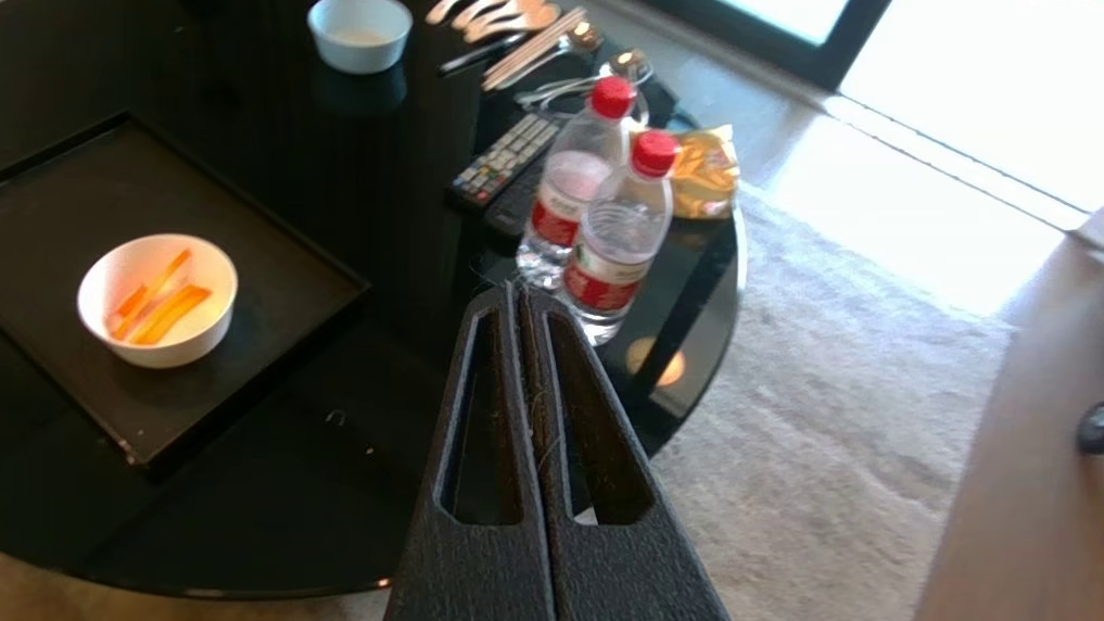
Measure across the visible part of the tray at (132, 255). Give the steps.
True size ≈ 24.9 cm
Edge pixels: (29, 357), (214, 175)
Size in the image = √((214 − 29)² + (357 − 175)²) = 260 px
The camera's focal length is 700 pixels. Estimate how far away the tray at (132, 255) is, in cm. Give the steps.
Depth = focal length × true size / size in the image = 700 × 24.9 / 260 = 67.0 cm
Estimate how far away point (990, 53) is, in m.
1.584
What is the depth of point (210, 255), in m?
0.594
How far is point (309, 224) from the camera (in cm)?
68.9
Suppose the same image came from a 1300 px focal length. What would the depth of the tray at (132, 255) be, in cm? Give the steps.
Depth = focal length × true size / size in the image = 1300 × 24.9 / 260 = 124.5 cm
